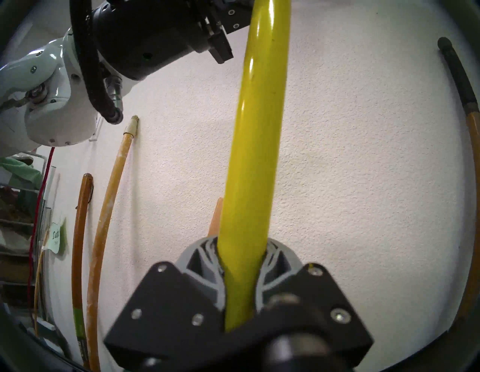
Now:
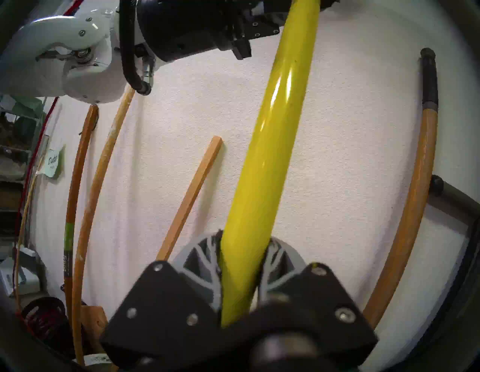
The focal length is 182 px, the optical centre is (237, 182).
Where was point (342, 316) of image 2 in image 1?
on the gripper
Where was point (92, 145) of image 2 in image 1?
[90, 218]
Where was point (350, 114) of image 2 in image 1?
[389, 138]
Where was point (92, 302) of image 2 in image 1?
out of view
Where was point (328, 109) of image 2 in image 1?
[360, 138]
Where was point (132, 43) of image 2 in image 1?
on the gripper
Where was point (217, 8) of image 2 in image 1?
moved
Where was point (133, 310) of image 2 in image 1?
on the gripper
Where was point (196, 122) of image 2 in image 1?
[196, 182]
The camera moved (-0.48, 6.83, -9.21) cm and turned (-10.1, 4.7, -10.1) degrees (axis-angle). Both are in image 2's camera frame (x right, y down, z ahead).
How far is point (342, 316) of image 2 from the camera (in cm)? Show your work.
Same point in image 1: it moves with the camera, so can't triangulate
Depth ≈ 5.2 cm
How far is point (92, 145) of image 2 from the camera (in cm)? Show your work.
Same point in image 1: (90, 218)
Lens distortion: too large to triangulate
Depth ≈ 58.2 cm
